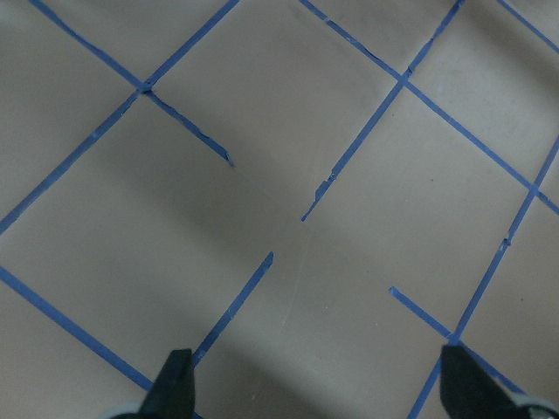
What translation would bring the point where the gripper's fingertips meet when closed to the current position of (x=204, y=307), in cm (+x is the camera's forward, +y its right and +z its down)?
(27.8, -9.6, 4.7)

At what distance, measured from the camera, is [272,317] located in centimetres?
45.2

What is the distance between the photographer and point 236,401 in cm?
42.6

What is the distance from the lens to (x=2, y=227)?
41.0 centimetres

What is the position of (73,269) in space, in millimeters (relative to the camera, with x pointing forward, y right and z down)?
(417, -214, 60)

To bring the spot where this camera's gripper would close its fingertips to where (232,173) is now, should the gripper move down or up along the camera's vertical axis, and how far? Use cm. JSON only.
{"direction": "up", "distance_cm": 10.2}

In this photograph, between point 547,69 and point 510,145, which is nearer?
point 510,145

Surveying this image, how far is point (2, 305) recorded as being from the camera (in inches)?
15.59

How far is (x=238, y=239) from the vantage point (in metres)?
0.462

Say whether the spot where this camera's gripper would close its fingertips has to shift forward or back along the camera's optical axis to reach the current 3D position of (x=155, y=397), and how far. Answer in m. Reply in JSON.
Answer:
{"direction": "back", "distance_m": 0.046}

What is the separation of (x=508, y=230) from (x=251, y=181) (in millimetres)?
354

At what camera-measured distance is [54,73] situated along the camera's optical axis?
1.492ft

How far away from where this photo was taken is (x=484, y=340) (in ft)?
1.655

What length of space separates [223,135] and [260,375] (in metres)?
0.276

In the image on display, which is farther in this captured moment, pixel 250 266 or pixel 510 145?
pixel 510 145

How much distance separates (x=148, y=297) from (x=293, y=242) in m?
0.170

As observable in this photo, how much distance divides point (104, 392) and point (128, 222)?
0.172 meters

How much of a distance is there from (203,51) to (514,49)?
1.546ft

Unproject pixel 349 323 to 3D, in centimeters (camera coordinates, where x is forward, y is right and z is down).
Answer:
(47.1, 7.9, 13.1)

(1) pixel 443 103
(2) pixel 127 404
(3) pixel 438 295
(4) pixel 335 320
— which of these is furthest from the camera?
(1) pixel 443 103

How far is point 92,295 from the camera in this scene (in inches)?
16.37

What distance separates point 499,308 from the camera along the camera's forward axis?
0.519 metres

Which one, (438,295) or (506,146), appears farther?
(506,146)

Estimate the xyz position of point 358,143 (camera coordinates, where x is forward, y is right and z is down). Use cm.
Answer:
(52.3, 9.9, -8.7)

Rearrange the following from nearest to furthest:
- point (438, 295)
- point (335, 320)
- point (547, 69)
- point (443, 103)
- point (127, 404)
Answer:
point (127, 404)
point (335, 320)
point (438, 295)
point (443, 103)
point (547, 69)

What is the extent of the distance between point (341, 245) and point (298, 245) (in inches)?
2.15

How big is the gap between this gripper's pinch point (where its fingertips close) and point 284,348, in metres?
0.303
